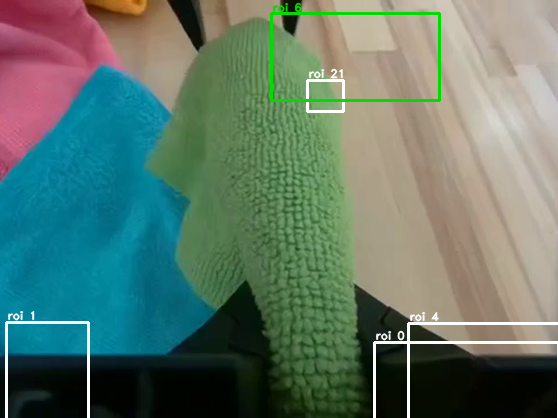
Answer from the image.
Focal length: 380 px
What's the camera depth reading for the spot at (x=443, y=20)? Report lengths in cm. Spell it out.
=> thirty-four centimetres
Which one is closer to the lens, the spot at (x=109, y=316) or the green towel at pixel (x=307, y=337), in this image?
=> the green towel at pixel (x=307, y=337)
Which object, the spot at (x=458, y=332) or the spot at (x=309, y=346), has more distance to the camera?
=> the spot at (x=458, y=332)
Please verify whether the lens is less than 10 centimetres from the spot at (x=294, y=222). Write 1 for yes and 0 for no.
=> 1
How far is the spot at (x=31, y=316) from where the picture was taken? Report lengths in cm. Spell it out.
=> sixteen centimetres
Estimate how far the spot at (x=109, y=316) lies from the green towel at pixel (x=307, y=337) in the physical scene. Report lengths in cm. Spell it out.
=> fourteen centimetres
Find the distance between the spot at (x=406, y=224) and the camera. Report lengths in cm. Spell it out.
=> twenty-four centimetres
